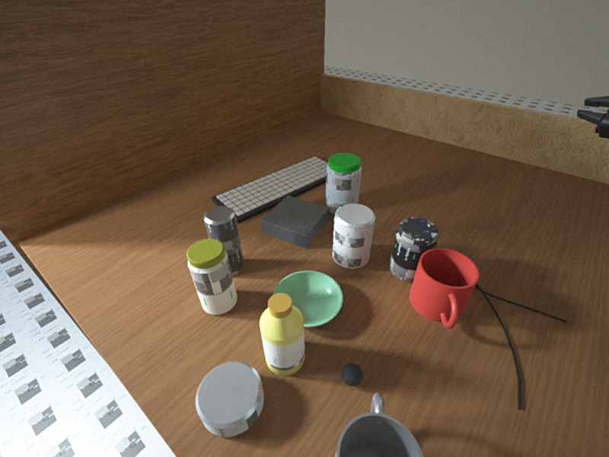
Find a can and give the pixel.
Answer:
[226,234]

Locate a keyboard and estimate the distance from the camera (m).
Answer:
[273,188], 0.830 m

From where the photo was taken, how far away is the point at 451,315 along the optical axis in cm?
46.0

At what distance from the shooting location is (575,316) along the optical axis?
526mm

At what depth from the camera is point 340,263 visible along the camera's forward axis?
618 mm

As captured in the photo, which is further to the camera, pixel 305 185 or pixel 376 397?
pixel 305 185

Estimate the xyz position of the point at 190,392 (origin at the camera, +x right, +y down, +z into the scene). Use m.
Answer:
(-0.159, 0.229, 0.439)

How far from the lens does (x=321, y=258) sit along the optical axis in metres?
0.64

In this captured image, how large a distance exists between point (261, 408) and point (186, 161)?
748mm

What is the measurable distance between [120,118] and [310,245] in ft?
1.81

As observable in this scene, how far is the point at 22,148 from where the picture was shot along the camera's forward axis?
0.64 metres

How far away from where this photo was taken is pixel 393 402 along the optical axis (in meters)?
0.42

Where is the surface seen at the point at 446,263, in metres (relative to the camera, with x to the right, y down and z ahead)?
(0.249, 0.062, 0.550)

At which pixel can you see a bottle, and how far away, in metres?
[282, 335], 0.399 metres

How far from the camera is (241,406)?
391 mm

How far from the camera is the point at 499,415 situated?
410 millimetres

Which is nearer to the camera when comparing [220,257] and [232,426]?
[232,426]

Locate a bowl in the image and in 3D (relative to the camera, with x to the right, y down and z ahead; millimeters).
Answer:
(312,296), at (14, 122, 563)

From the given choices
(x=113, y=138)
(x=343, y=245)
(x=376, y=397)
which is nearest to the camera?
(x=376, y=397)

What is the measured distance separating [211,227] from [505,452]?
0.51 metres

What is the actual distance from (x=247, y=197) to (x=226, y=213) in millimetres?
264
